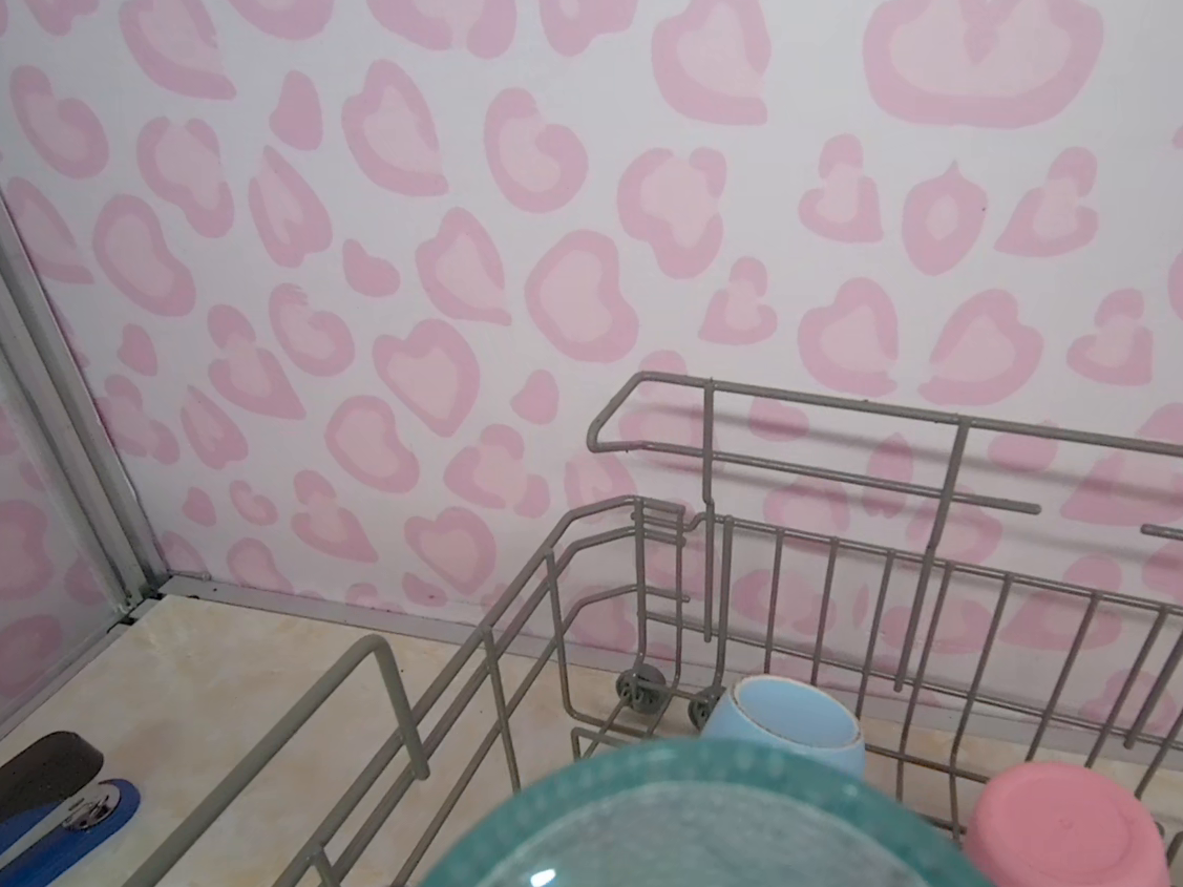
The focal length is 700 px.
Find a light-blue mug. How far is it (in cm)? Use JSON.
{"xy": [781, 714], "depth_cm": 29.0}
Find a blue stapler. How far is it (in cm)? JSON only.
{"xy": [40, 815], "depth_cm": 37.7}
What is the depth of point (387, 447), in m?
0.504
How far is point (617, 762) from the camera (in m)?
0.076
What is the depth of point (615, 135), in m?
0.373
